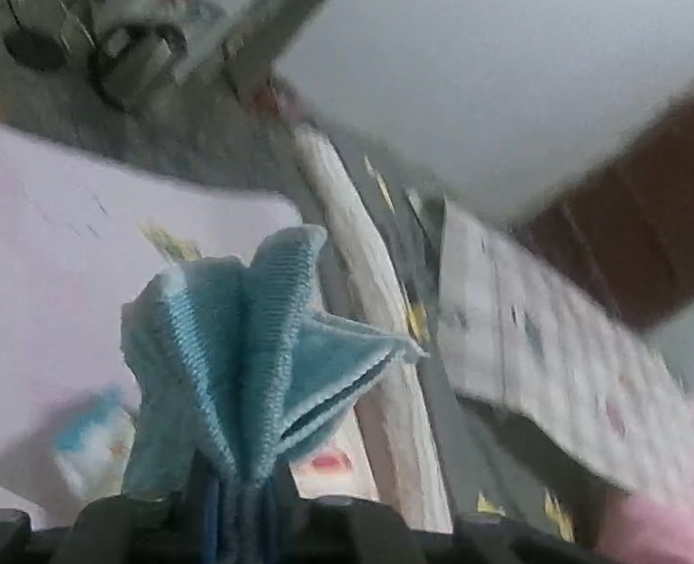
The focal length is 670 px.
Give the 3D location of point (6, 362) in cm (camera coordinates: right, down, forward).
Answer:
(-21.6, 5.1, 39.0)

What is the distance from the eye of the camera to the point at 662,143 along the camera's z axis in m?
2.64

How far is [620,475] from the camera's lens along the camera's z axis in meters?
0.82

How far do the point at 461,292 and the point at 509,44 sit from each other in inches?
65.17

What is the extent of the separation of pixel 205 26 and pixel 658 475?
1.37 metres

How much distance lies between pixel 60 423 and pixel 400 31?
1.85 meters

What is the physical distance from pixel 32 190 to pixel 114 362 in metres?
0.16

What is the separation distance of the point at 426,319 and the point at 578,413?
0.29m

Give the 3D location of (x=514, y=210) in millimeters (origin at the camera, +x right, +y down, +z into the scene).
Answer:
(760, -323, 2980)

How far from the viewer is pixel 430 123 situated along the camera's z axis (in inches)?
93.29

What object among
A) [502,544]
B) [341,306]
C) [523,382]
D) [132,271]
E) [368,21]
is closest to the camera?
[502,544]

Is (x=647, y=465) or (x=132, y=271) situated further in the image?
(x=647, y=465)

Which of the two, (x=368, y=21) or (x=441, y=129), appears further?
(x=441, y=129)

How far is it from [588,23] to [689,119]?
75.8 cm

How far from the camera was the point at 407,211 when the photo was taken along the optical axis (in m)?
0.85

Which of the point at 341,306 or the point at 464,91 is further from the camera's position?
the point at 464,91

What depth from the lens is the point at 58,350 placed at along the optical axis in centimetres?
42.7

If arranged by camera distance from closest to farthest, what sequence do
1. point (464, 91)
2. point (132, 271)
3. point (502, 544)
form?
point (502, 544), point (132, 271), point (464, 91)

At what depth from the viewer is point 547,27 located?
215.2cm

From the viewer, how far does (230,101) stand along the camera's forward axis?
1.84 meters

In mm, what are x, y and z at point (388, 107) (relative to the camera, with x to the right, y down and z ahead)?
(153, -593, 2259)

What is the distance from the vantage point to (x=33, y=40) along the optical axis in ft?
4.39

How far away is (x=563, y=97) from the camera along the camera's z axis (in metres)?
2.46
